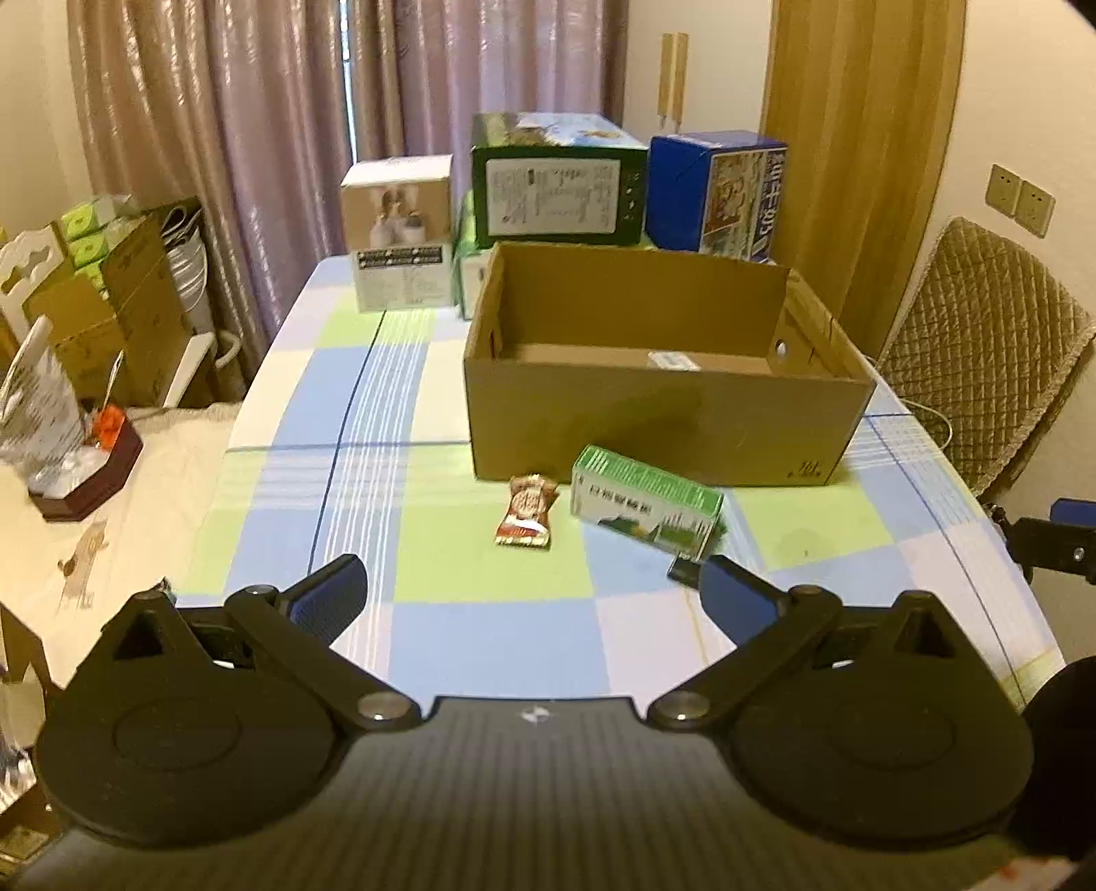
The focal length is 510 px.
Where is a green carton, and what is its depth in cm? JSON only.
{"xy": [648, 504], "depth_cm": 37.3}
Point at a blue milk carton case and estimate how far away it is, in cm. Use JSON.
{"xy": [713, 189], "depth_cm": 57.5}
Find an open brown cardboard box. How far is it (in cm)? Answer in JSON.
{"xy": [658, 425], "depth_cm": 39.4}
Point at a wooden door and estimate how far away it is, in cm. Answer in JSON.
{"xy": [857, 138], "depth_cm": 70.0}
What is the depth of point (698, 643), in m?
0.33
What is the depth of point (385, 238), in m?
0.59
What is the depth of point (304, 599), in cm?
10.2
